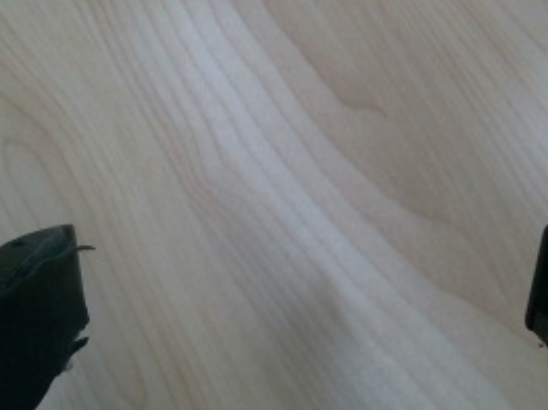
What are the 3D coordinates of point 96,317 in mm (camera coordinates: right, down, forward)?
(-59, 38, 150)

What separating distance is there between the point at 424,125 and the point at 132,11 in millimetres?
123

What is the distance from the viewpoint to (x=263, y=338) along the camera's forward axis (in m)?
0.157

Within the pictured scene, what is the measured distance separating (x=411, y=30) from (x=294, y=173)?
8.2 centimetres

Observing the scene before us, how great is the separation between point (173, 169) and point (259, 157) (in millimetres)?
32

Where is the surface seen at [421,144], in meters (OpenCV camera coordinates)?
(0.059, -0.024, 0.182)

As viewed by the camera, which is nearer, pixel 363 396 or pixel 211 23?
pixel 363 396

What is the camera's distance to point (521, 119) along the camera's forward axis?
0.192 m

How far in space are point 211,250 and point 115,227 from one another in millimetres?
34

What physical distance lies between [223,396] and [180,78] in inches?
4.58

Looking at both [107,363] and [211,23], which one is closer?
[107,363]

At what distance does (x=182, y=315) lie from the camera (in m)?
0.155

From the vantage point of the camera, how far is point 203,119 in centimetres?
17.0

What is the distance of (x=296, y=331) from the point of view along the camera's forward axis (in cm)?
16.0

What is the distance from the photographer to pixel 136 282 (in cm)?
15.5

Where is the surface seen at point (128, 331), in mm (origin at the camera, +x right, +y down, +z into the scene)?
(-49, 43, 151)

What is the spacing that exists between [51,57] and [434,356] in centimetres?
17.9

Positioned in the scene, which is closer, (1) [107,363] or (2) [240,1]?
(1) [107,363]

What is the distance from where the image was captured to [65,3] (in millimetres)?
172

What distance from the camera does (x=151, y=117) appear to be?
0.167 meters

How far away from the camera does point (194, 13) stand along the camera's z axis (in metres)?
0.178
